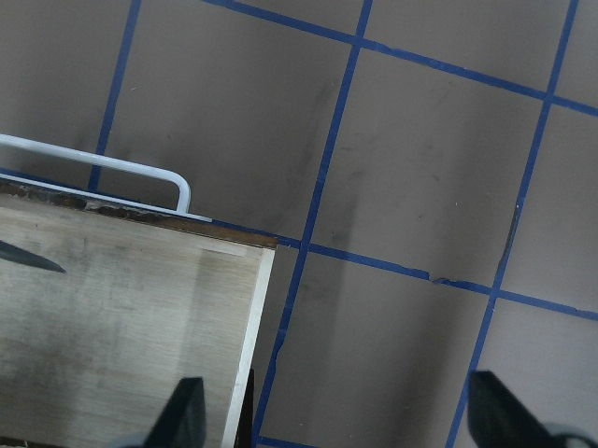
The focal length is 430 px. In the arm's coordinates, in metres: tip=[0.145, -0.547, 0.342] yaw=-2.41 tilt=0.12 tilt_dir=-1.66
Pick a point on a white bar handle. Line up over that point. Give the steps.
White bar handle: pixel (30, 145)
Spot straight below the gripper: (288, 269)
Gap right in the picture ≈ -0.203 m
Gap up in the picture ≈ 0.121 m
Picture right, in the arm's axes = (cos(yaw), sin(yaw)) = (cos(-2.41), sin(-2.41)) = (-0.744, -0.668)
Picture up, in the arm's axes = (-sin(yaw), cos(yaw)) = (0.668, -0.744)
Move = gap right × picture right + gap up × picture up = -0.203 × (-0.744, -0.668) + 0.121 × (0.668, -0.744) = (0.232, 0.046) m
Goal = tip + move = (0.145, -0.547) + (0.232, 0.046) = (0.377, -0.501) m
Length of the move = √(0.232² + 0.046²) = 0.237 m
Lined up before the move (within 0.02 m)? 0.237 ≥ 0.02, so no
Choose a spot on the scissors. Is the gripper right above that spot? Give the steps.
Scissors: pixel (11, 252)
Spot straight below the gripper: (288, 269)
Gap right in the picture ≈ -0.237 m
Gap up in the picture ≈ 0.037 m
Picture right, in the arm's axes = (cos(yaw), sin(yaw)) = (cos(-2.41), sin(-2.41)) = (-0.744, -0.668)
Picture up, in the arm's axes = (-sin(yaw), cos(yaw)) = (0.668, -0.744)
Move = gap right × picture right + gap up × picture up = -0.237 × (-0.744, -0.668) + 0.037 × (0.668, -0.744) = (0.201, 0.131) m
Goal = tip + move = (0.145, -0.547) + (0.201, 0.131) = (0.346, -0.416) m
Length of the move = √(0.201² + 0.131²) = 0.240 m
Lined up (within 0.02 m)? 0.240 ≥ 0.02, so no
